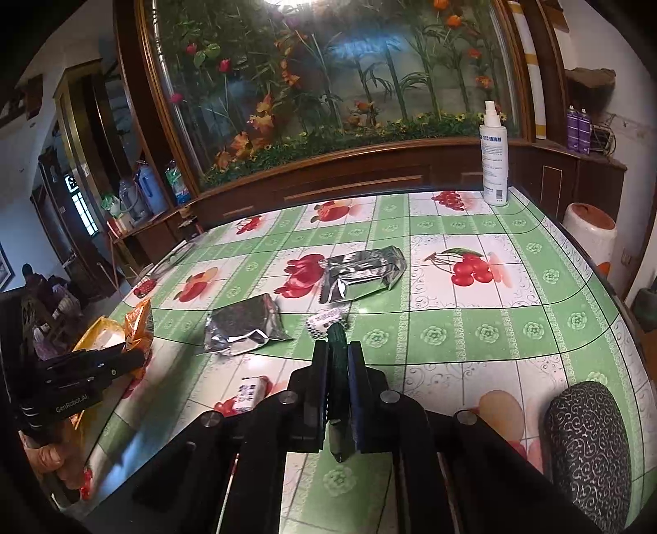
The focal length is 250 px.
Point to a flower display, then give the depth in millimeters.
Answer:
[328, 82], 867 millimeters

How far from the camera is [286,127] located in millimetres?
1025

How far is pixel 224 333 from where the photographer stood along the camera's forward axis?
230mm

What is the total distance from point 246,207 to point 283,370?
4.058 ft

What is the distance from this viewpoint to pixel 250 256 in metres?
0.402

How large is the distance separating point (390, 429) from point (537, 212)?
37.1 centimetres

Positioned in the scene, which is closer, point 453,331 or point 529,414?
point 529,414

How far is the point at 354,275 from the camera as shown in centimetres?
25.4

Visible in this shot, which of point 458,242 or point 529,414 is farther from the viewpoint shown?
point 458,242

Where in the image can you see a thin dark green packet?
(337, 382)

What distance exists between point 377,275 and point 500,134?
29.4 centimetres

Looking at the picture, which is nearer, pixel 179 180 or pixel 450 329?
pixel 450 329

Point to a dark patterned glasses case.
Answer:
[586, 452]

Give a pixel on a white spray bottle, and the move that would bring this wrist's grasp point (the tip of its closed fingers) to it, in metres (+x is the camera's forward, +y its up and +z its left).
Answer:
(494, 160), offset (0.167, 0.224, -0.242)

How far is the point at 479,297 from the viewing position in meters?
0.217

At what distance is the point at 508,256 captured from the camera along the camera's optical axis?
0.249 meters

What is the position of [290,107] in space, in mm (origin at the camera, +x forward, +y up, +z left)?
(948, 808, 203)

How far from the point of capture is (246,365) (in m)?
0.226

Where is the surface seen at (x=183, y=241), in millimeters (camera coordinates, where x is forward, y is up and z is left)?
(579, 110, 401)

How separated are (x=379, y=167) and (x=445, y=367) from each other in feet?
3.352

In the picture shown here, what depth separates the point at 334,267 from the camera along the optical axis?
0.888 feet
